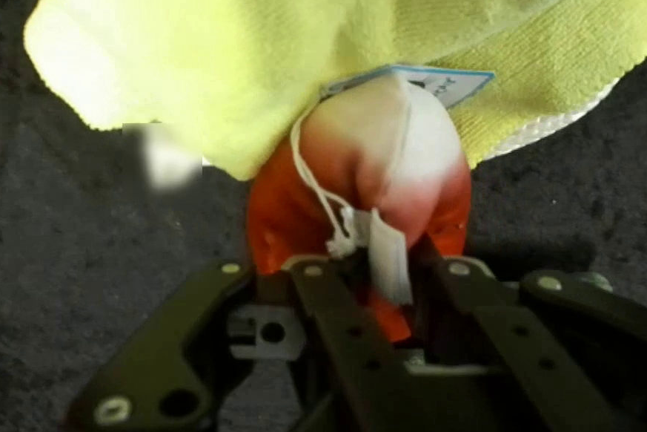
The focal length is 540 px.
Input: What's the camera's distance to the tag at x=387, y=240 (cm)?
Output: 13.4 centimeters from the camera.
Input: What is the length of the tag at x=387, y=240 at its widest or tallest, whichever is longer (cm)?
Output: It's 2.0 centimeters long.
